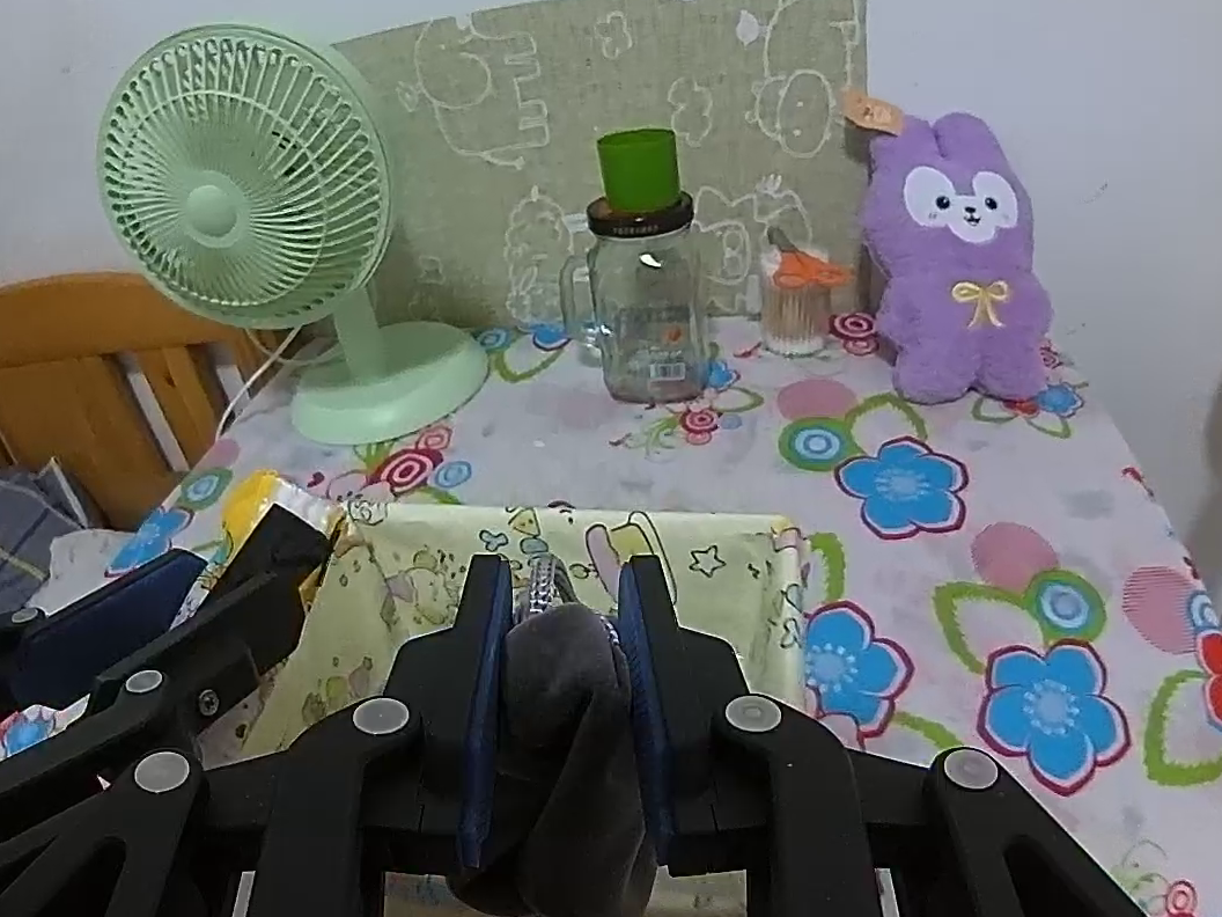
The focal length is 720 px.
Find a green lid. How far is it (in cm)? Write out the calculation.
Position in the image: (640, 156)
Edge pixels: (600, 175), (678, 166)
Apparent size = √((678 − 600)² + (175 − 166)²) = 79 px
Actual size ≈ 5.0 cm
Depth = focal length × actual size / apparent size = 720 × 5.0 / 79 = 45.6 cm
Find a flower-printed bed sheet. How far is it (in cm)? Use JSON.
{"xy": [1001, 589], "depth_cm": 31.0}
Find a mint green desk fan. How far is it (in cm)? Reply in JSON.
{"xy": [242, 156], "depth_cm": 37.0}
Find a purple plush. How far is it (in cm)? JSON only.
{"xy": [962, 313], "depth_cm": 42.6}
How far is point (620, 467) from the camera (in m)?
0.458
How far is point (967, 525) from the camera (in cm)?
35.4
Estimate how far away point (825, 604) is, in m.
0.332
